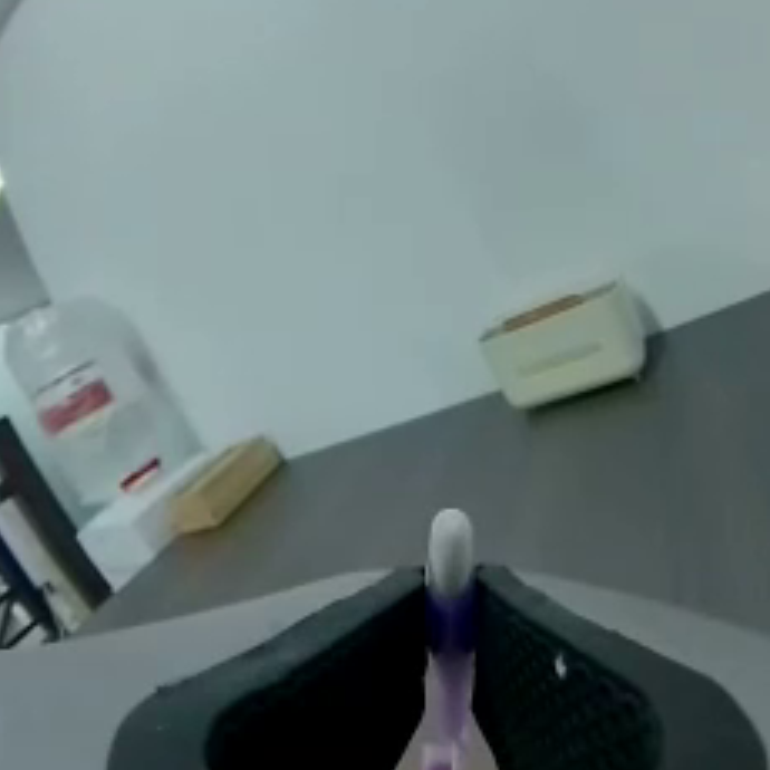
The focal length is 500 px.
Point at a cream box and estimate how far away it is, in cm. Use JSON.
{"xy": [564, 346], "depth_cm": 57.1}
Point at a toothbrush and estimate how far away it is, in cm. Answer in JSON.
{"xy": [443, 654], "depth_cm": 9.8}
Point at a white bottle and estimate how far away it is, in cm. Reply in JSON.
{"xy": [75, 400], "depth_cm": 80.5}
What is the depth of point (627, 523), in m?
0.360
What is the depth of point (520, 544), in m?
0.402
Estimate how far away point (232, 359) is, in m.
0.914
